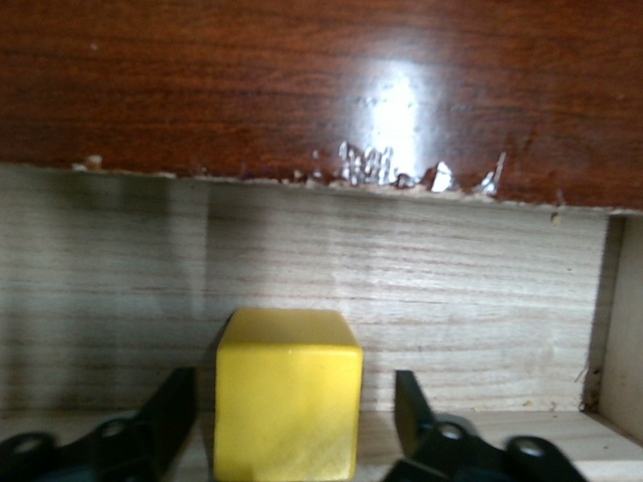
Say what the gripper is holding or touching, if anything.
The gripper doesn't appear to be holding anything; its jaws are apart on either side of a yellow block.
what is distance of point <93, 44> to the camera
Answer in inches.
3.2in
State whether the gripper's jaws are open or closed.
Open
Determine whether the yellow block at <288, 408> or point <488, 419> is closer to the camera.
the yellow block at <288, 408>
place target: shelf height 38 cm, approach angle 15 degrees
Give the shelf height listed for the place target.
38 cm
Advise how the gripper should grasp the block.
Close evenly on its sides
